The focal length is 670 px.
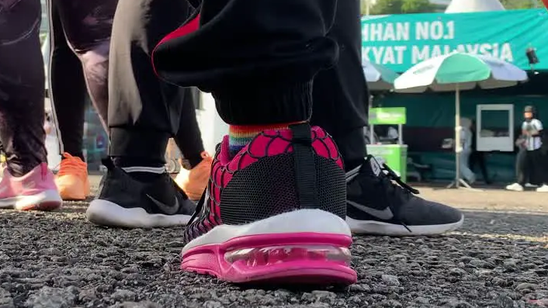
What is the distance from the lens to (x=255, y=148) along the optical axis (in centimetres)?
87

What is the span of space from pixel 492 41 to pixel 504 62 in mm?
783

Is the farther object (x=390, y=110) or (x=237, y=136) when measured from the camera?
(x=390, y=110)

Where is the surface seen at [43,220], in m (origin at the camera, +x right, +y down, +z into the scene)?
(-0.60, 0.17, 1.68)

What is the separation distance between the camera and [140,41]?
1547mm

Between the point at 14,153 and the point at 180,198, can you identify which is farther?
the point at 14,153

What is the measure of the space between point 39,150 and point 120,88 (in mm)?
647

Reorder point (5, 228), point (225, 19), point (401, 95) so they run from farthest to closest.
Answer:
point (401, 95)
point (5, 228)
point (225, 19)

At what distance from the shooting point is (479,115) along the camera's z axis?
11.2 m

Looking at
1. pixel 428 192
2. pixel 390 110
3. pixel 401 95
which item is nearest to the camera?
pixel 428 192

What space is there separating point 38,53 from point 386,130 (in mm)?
9717

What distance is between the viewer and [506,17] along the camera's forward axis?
9.49 m

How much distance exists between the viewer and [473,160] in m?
11.1

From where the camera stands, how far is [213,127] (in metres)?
9.46

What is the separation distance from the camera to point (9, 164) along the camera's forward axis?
81.6 inches

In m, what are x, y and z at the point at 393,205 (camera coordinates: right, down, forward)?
(0.28, 0.12, 1.66)

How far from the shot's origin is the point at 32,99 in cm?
203

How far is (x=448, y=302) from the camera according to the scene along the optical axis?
0.80 meters

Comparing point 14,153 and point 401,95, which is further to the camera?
point 401,95

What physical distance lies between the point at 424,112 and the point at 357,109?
9.99 meters

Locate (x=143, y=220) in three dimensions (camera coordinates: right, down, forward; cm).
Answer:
(-30, 16, 154)

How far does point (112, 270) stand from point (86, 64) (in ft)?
4.20

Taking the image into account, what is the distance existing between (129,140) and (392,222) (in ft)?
2.16
